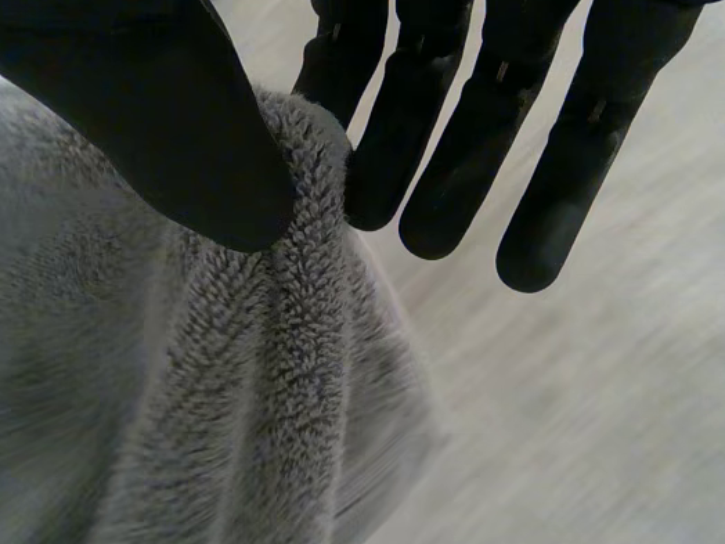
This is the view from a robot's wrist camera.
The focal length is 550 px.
Between the spot at pixel x=657, y=417 and the spot at pixel x=436, y=269, the nearer to the camera turns out to be the spot at pixel x=657, y=417.
Between the spot at pixel x=570, y=523 and the spot at pixel x=650, y=177, the nearer to the camera turns out to be the spot at pixel x=570, y=523.
The distance between the lens and the spot at pixel x=457, y=323 is 0.635 m.
In camera coordinates, the spot at pixel x=466, y=526 has a depth of 0.570 m.
Measured point to point, the spot at pixel x=570, y=523 and the spot at pixel x=657, y=417 are 0.142 m apart.
The spot at pixel x=579, y=389 sits 0.586 m from the camera.
